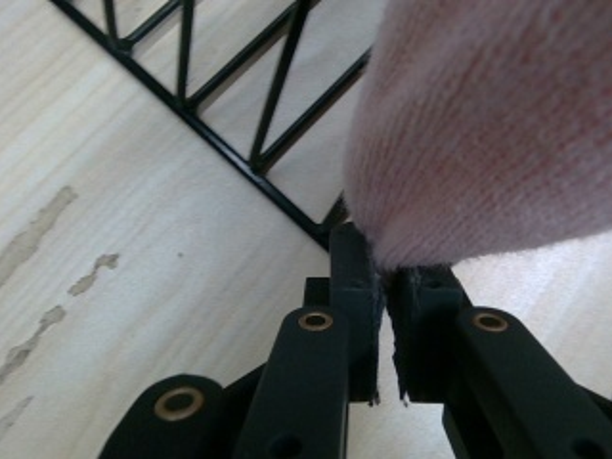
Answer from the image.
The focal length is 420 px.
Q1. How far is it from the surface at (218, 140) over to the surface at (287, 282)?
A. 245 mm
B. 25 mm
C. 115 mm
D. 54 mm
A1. D

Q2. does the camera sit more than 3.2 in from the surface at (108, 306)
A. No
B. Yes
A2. B

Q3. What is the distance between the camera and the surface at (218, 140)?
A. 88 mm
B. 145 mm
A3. B

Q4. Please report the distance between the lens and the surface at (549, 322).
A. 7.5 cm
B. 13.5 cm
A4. B

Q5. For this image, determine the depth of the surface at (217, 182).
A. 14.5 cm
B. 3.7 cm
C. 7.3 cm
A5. A

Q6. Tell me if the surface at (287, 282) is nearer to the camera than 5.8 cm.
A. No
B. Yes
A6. A

